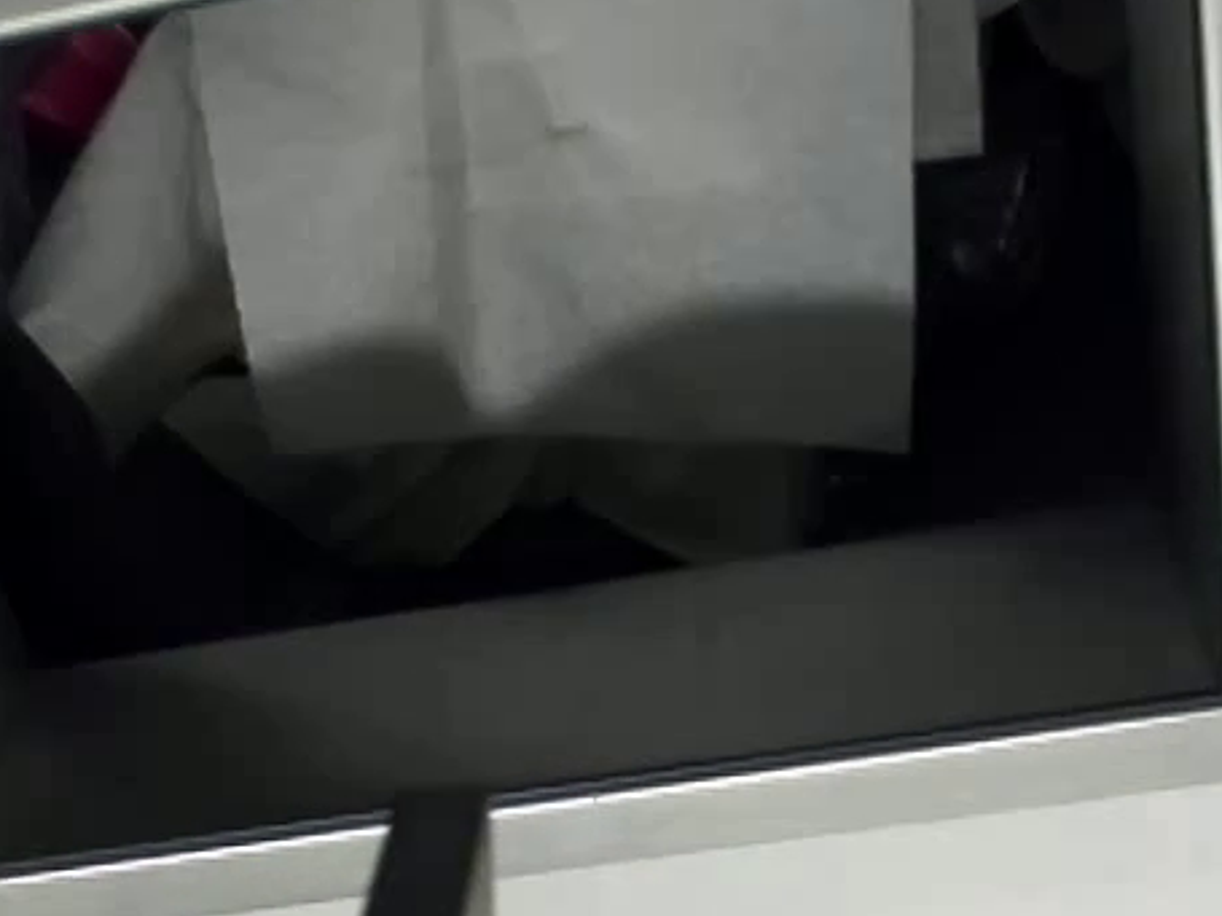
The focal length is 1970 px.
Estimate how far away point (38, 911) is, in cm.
39.4
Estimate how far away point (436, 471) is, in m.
0.56
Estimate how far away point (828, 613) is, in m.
0.40
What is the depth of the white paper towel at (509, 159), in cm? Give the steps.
Actual span ≈ 14.8 cm
Edges: (211, 161), (912, 158)
Span in pixels = √((912 − 211)² + (161 − 158)²) = 701 px
Depth = focal length × actual span / span in pixels = 1970 × 14.8 / 701 = 41.6 cm
